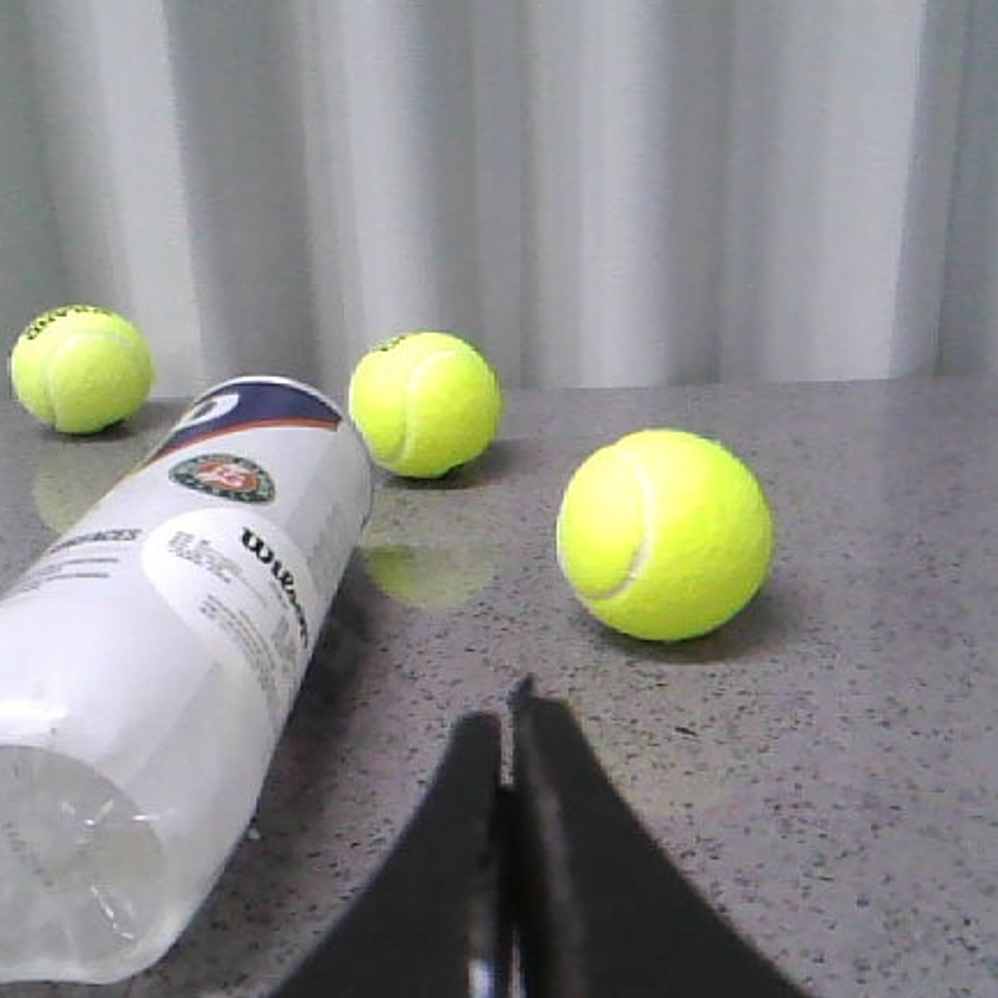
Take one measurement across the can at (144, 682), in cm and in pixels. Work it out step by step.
Real size ~ 6.6 cm
Endpoints: (1, 599), (270, 756)
Size in pixels = sqrt((270 - 1)**2 + (756 - 599)**2) = 311 px
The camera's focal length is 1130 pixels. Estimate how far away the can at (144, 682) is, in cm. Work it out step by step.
Depth = focal length * real size / size in pixels = 1130 * 6.6 / 311 = 24.0 cm
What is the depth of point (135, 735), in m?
0.215
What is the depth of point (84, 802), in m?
0.212
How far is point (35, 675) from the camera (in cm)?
21.7
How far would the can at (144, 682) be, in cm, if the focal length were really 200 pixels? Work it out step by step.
Depth = focal length * real size / size in pixels = 200 * 6.6 / 311 = 4.2 cm
